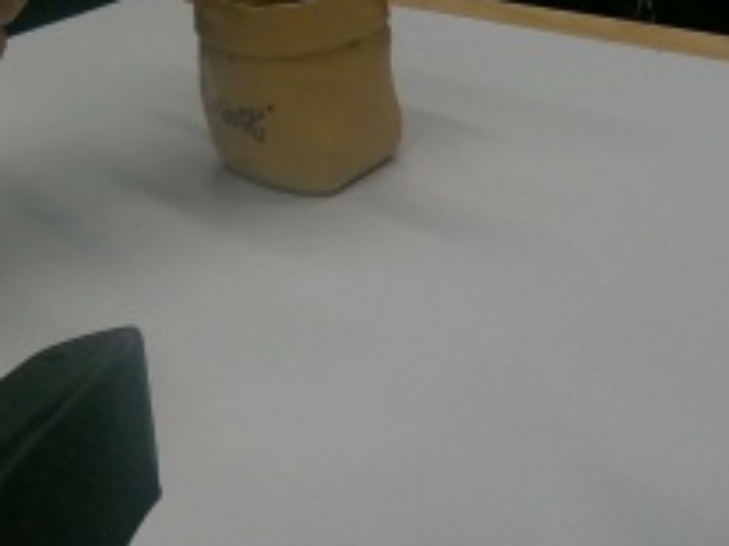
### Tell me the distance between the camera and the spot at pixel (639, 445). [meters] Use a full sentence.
The scene depth at the spot at pixel (639, 445) is 0.188 meters.

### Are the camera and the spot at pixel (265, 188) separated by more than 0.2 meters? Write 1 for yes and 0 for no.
1

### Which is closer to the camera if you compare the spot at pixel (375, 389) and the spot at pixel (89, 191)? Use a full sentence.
In this photo, of the spot at pixel (375, 389) and the spot at pixel (89, 191), the one closer to the camera is the spot at pixel (375, 389).

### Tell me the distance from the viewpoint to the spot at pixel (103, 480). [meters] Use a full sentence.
Seen from the camera, the spot at pixel (103, 480) lies at a depth of 0.079 meters.

